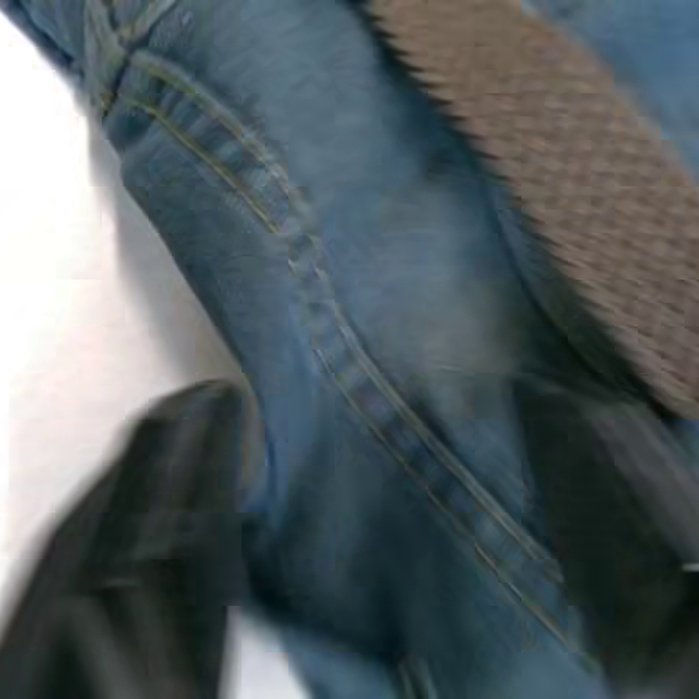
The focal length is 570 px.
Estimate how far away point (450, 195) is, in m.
0.114
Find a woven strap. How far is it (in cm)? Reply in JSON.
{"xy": [695, 306], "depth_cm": 9.0}
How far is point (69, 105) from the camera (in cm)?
13.6
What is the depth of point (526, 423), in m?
0.097
